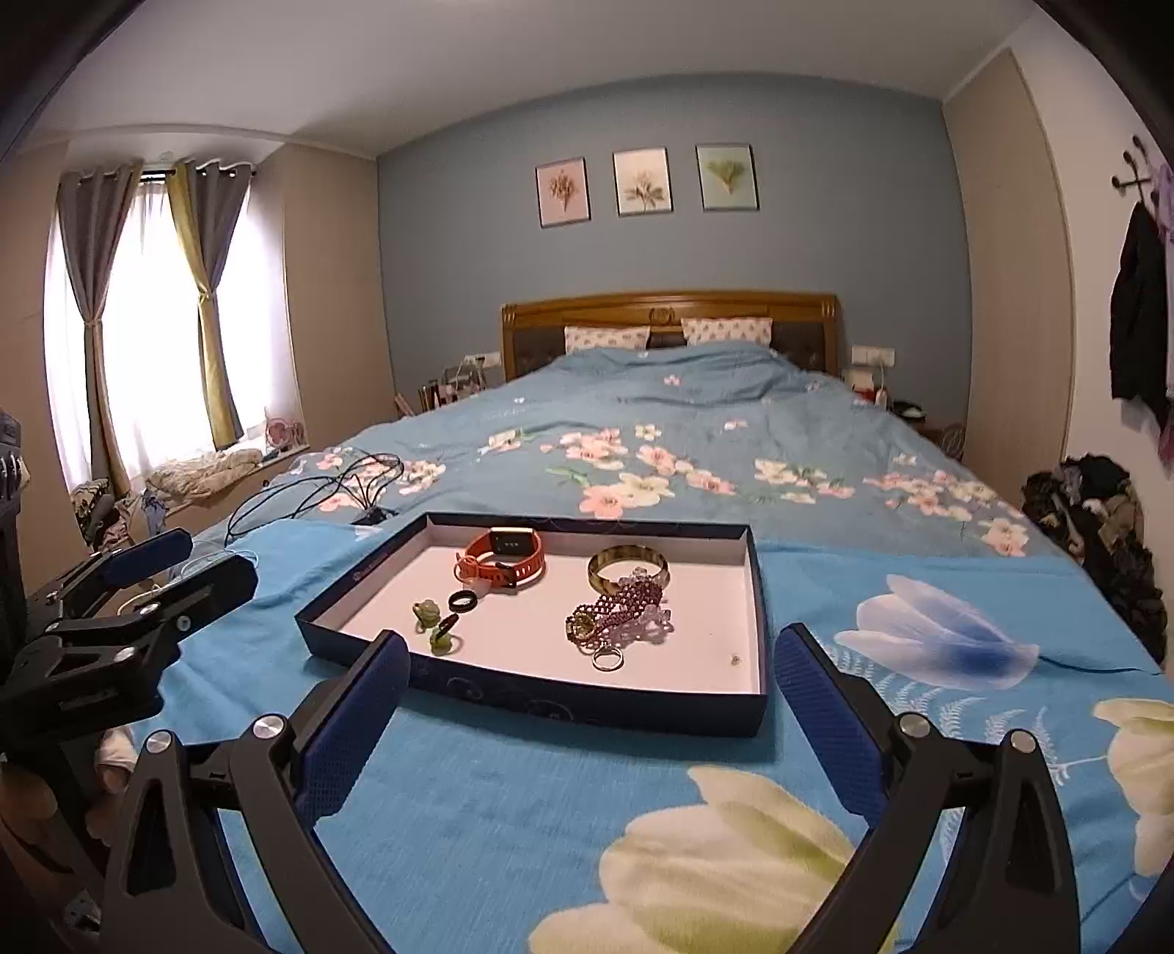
Q: Tell me how wide the orange watch is. Measure in mm. Spell it out.
A: seventy-two millimetres
Q: Range to the blue floral-print quilt at (486,829) in mm? Spell it out.
A: one hundred fifty-eight millimetres
Q: Give me the depth of the carved wooden headboard. Measure in mm. Spell it out.
A: one thousand eight hundred ninety-six millimetres
